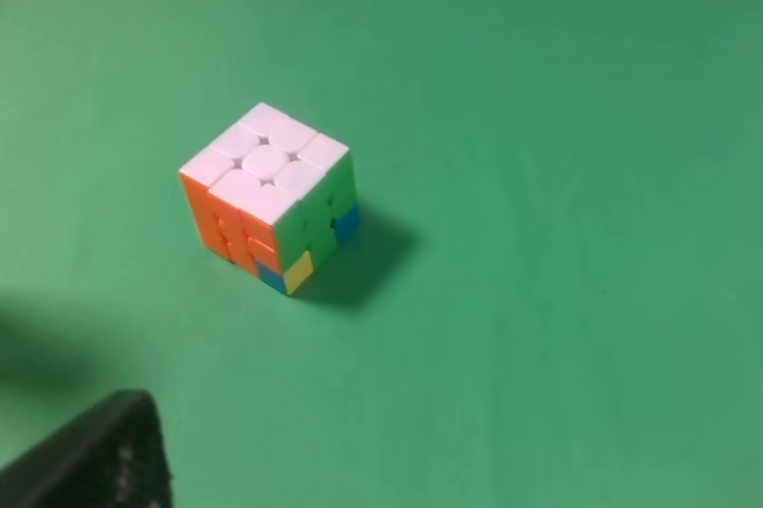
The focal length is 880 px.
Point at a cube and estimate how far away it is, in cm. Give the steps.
Pixel: (271, 195)
Endpoints: (219, 137), (332, 253)
Apparent size = sqrt((332 - 219)**2 + (253 - 137)**2) = 162 px
Real size ~ 7.9 cm
Distance from the camera = focal length * real size / apparent size = 880 * 7.9 / 162 = 42.9 cm
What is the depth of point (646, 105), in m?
0.52
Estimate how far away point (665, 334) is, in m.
0.42
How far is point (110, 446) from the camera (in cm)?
9.3
